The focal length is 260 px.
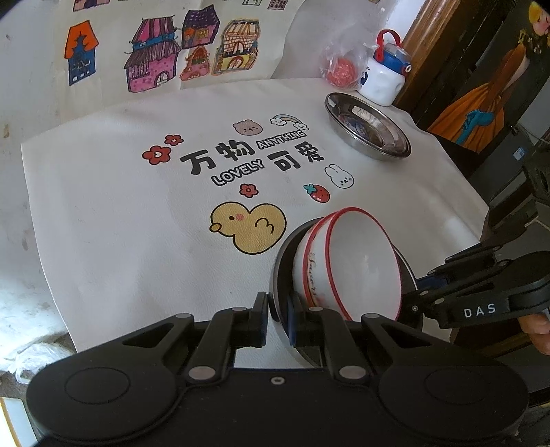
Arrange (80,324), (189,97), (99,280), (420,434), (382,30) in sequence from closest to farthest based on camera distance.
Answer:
(420,434), (80,324), (99,280), (189,97), (382,30)

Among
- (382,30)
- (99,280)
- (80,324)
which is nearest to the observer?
(80,324)

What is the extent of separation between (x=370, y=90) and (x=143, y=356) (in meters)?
0.64

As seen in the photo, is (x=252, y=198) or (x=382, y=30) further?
(x=382, y=30)

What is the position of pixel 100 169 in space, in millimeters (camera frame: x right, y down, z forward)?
(-180, -69, 211)

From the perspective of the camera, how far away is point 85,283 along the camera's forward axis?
6.13 inches

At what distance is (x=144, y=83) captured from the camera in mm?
276

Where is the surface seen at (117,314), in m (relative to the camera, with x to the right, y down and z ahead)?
(-0.115, 0.056, 0.154)

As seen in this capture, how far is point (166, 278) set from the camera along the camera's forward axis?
0.598 ft

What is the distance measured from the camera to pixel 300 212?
0.861ft

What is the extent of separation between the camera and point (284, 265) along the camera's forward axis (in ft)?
0.51

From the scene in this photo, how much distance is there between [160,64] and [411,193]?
416mm

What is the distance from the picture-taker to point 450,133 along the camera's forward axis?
857 millimetres

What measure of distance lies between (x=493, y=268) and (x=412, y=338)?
10.4cm

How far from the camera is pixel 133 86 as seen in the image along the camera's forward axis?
266 millimetres

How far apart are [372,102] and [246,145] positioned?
411 millimetres

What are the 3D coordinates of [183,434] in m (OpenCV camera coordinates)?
(-0.019, 0.040, 0.038)

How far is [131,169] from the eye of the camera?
0.733 ft

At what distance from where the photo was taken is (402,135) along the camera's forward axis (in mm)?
400

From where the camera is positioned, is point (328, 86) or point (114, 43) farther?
point (328, 86)

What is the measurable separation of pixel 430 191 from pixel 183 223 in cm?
39.1

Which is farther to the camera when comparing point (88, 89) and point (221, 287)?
point (88, 89)

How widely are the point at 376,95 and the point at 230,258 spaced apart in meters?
0.54
